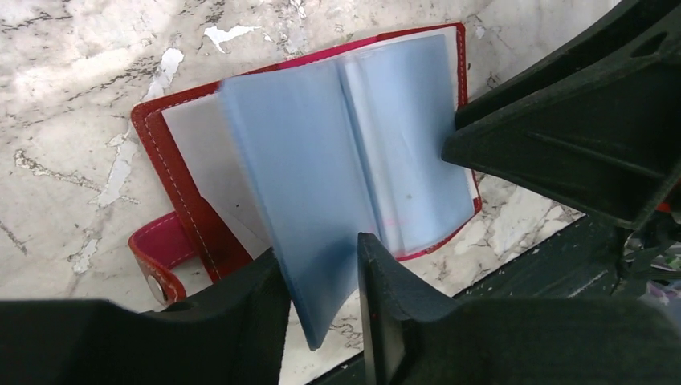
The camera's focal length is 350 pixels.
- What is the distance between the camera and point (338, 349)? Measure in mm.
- Depth: 194 millimetres.
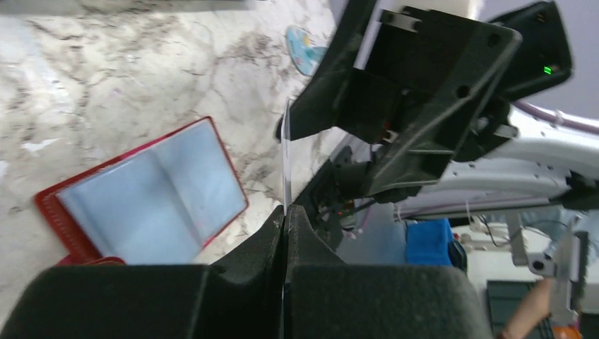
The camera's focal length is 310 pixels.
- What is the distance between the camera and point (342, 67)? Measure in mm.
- Depth: 214 millimetres.
